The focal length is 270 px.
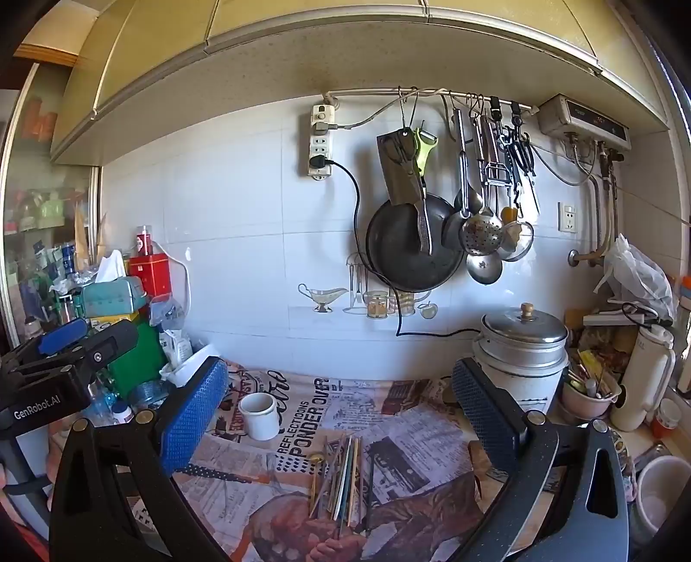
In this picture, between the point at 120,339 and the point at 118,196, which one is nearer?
the point at 120,339

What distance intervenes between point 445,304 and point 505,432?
2.101ft

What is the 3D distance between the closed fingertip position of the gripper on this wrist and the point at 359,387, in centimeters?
64.7

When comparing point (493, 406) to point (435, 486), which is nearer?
point (493, 406)

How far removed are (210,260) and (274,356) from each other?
34.8 centimetres

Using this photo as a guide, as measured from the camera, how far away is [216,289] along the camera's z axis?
2.456 ft

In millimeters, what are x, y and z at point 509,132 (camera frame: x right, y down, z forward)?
(407, -365, 459)

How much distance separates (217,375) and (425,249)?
1.664ft

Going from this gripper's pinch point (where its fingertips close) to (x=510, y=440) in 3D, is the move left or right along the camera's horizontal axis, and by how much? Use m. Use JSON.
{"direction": "right", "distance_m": 0.053}

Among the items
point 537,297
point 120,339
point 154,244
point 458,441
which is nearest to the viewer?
point 120,339

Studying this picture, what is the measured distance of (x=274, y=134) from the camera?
62.6 cm

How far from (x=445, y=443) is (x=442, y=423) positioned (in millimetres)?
74

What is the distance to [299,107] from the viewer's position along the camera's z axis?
0.600 meters

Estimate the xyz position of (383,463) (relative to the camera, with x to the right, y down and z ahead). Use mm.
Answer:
(95, 375, 467)

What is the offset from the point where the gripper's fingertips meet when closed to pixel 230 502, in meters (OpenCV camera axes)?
(-0.206, 0.376, 0.220)

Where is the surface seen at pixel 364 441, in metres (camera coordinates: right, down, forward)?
(0.062, 0.361, 0.543)

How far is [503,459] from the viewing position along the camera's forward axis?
6.1cm

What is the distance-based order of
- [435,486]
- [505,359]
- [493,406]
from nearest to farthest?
1. [493,406]
2. [435,486]
3. [505,359]

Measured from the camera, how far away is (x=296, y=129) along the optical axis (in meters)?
0.615

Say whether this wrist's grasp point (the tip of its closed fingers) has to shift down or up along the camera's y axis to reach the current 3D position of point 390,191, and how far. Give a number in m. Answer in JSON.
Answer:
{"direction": "up", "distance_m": 0.245}

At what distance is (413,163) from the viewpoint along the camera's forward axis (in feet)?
1.687

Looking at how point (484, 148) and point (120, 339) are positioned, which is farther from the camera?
point (484, 148)

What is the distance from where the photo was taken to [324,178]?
2.089ft

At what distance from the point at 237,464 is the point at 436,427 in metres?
0.478

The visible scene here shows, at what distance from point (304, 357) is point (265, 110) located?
72.3 centimetres

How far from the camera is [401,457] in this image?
1.579ft

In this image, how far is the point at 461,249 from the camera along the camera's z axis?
0.572 meters
